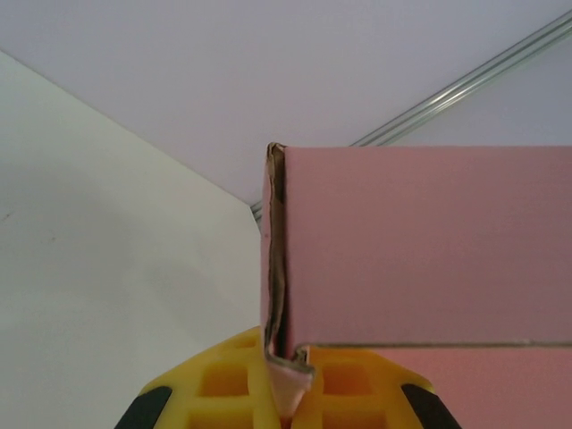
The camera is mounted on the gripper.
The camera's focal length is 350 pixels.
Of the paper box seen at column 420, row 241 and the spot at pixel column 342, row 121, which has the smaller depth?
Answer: the paper box seen at column 420, row 241
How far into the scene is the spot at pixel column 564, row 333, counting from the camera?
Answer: 5.9 centimetres
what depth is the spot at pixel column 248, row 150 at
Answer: 70.1 centimetres
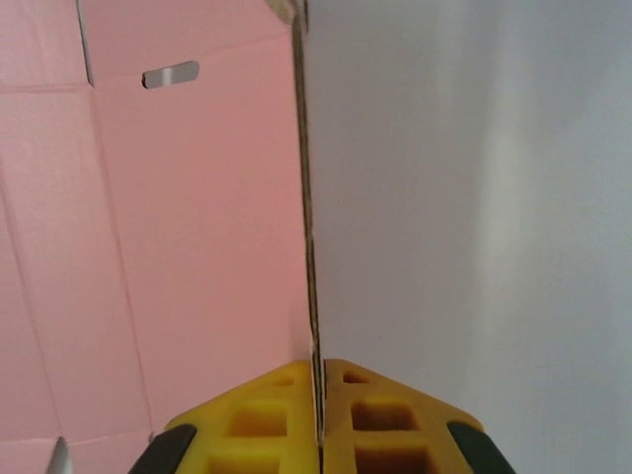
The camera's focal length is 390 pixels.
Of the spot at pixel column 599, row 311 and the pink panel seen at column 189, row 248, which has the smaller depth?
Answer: the pink panel seen at column 189, row 248
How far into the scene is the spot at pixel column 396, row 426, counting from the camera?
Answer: 7.3 centimetres
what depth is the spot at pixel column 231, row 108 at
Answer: 16.3 centimetres
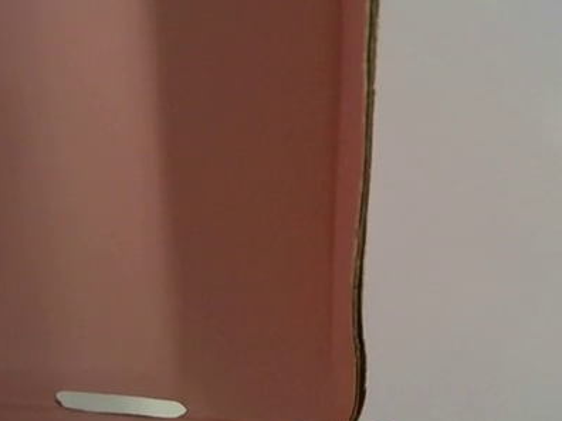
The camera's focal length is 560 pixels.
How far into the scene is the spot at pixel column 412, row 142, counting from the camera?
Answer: 42.0 centimetres
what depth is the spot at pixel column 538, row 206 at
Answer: 40.7 centimetres
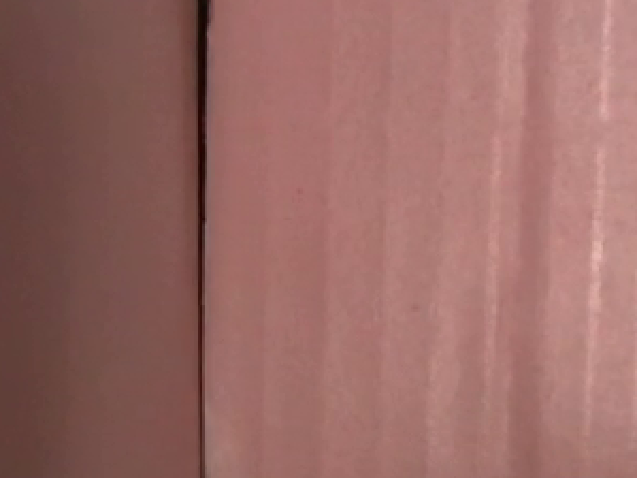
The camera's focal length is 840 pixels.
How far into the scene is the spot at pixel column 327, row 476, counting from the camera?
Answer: 6.2 centimetres
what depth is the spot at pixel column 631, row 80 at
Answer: 5.7 centimetres
